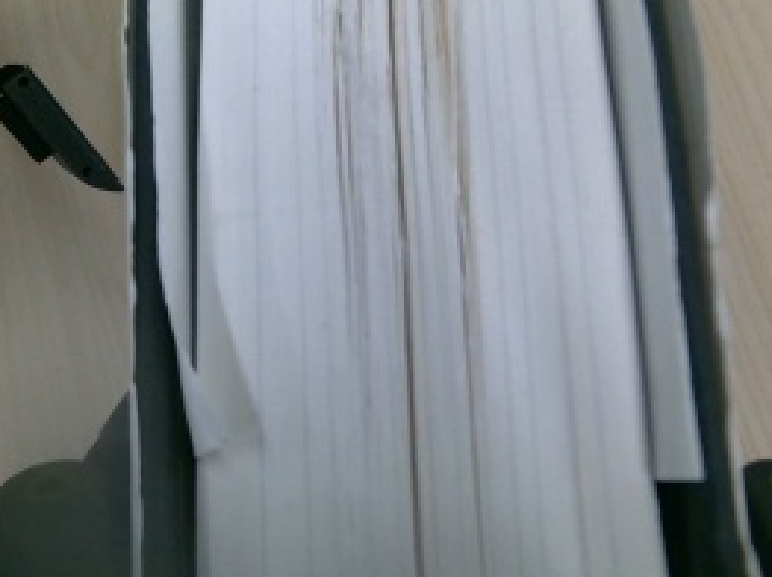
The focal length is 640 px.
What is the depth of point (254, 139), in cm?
8.3
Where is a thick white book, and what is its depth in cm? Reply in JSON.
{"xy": [428, 525], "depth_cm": 6.4}
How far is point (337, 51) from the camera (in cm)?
8.4
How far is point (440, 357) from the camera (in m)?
0.08
